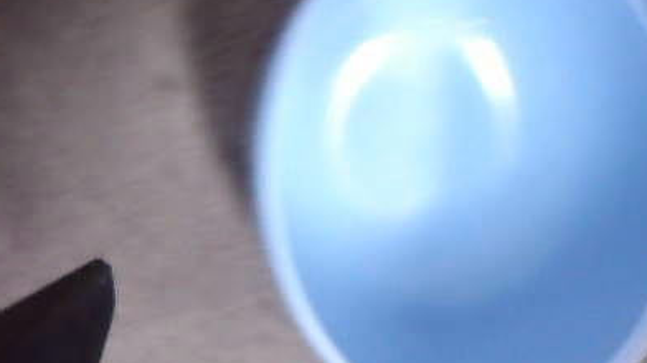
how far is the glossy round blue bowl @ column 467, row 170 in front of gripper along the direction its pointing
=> 0.115 m ahead.
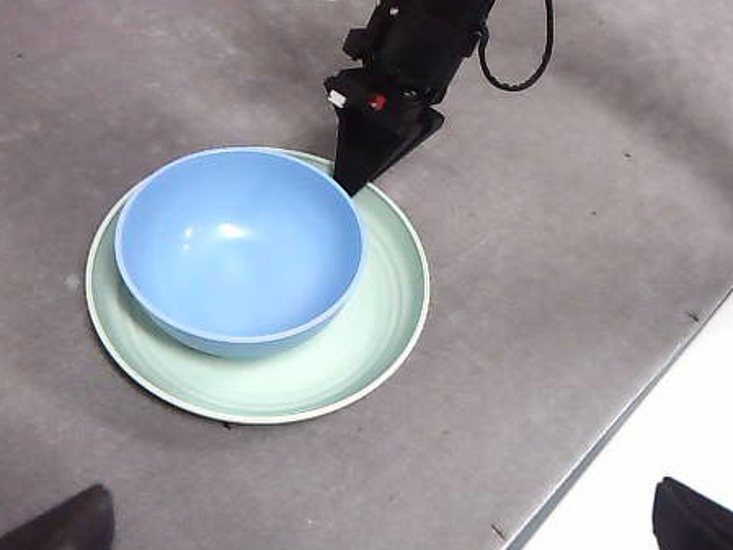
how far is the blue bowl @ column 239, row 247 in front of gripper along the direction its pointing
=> 0.354 m ahead.
